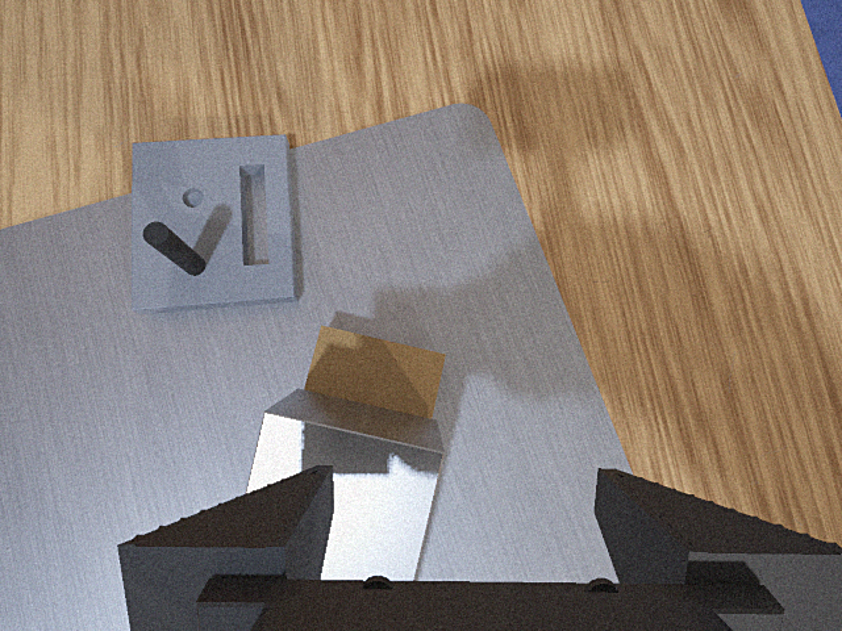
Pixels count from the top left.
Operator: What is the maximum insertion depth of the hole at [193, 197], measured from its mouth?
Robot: about 0.4 cm
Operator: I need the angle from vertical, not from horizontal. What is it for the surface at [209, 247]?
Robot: about 90°
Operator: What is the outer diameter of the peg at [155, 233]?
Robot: about 0.9 cm
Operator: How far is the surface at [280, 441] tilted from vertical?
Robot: about 78°
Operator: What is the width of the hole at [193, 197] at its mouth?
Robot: about 0.9 cm
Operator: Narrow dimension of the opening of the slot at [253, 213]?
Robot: about 1.1 cm
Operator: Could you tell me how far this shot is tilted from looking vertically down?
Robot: about 12°
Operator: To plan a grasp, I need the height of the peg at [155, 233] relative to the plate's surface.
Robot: about 3.9 cm
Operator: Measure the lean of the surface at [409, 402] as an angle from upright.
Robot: about 90°
